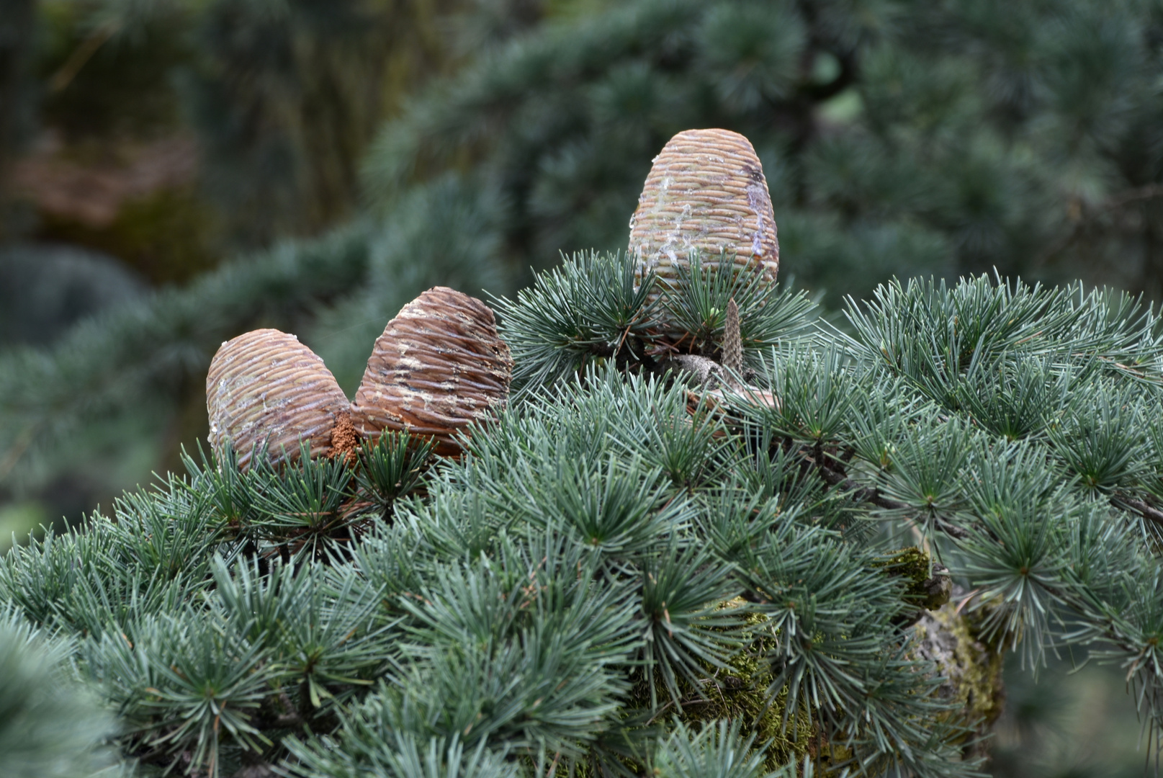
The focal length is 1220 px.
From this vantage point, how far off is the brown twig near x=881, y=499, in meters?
The brown twig near x=881, y=499 sits about 0.420 m away.
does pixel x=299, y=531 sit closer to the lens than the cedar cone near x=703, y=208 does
Yes
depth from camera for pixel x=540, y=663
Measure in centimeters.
I'd estimate 36.3 cm.
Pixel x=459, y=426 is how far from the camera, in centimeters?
Depth: 46.3 cm.
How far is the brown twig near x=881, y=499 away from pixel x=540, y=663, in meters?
Best guess: 0.136 m.
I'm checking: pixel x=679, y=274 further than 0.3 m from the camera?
Yes
